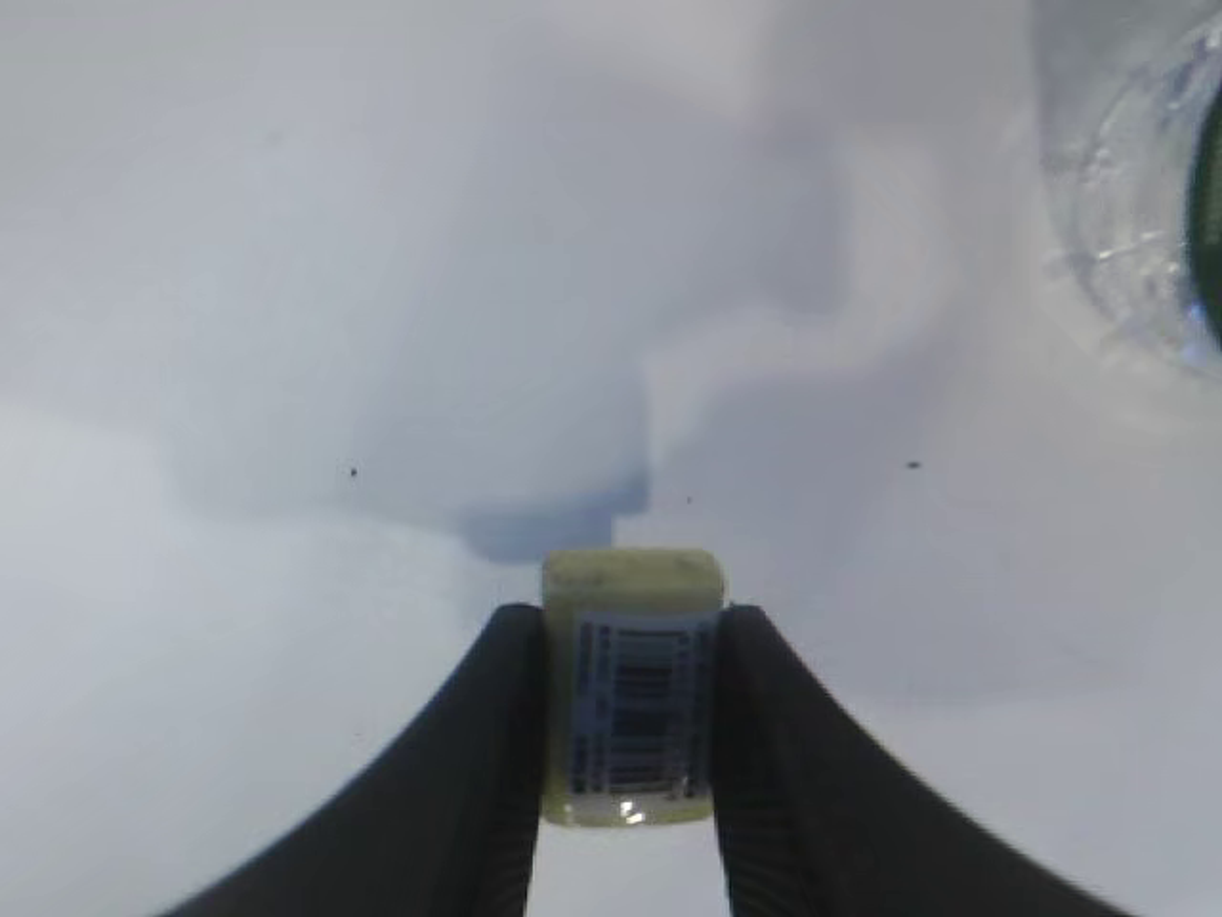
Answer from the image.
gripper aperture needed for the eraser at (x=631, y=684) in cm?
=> Approx. 1.9 cm.
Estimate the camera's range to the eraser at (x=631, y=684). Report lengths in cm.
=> Approx. 10.8 cm.
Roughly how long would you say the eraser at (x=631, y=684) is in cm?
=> Approx. 3.3 cm.
